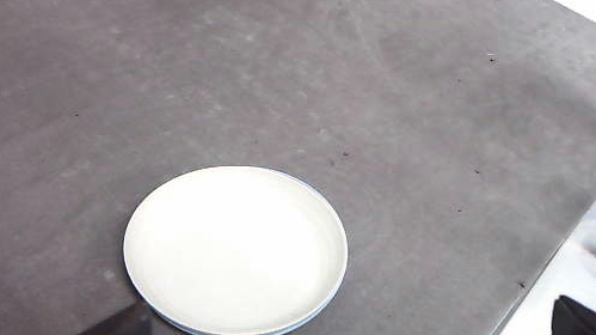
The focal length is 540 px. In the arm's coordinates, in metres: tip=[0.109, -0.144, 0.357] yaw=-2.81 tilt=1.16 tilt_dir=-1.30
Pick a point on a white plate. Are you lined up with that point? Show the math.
White plate: pixel (234, 250)
Spot straight below the gripper: below the picture
Error right in the picture ≈ -0.077 m
Error up in the picture ≈ 0.270 m
Picture right, in the arm's axes = (cos(yaw), sin(yaw)) = (cos(-2.81), sin(-2.81)) = (-0.946, -0.326)
Picture up, in the arm's axes = (-sin(yaw), cos(yaw)) = (0.326, -0.946)
Move = error right × picture right + error up × picture up = -0.077 × (-0.946, -0.326) + 0.270 × (0.326, -0.946) = (0.161, -0.230) m
Goal = tip + move = (0.109, -0.144) + (0.161, -0.230) = (0.270, -0.374) m
Length of the move = √(0.161² + (-0.230)²) = 0.281 m
Lined up (within 0.02 m)? 0.281 ≥ 0.02, so no
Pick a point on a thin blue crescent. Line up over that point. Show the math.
Thin blue crescent: pixel (321, 308)
Spot straight below the gripper: below the picture
Error right in the picture ≈ 0.011 m
Error up in the picture ≈ 0.214 m
Picture right, in the arm's axes = (cos(yaw), sin(yaw)) = (cos(-2.81), sin(-2.81)) = (-0.946, -0.326)
Picture up, in the arm's axes = (-sin(yaw), cos(yaw)) = (0.326, -0.946)
Move = error right × picture right + error up × picture up = 0.011 × (-0.946, -0.326) + 0.214 × (0.326, -0.946) = (0.059, -0.206) m
Goal = tip + move = (0.109, -0.144) + (0.059, -0.206) = (0.168, -0.350) m
Length of the move = √(0.059² + (-0.206)²) = 0.214 m
Already lined up (within 0.02 m)? 0.214 ≥ 0.02, so no
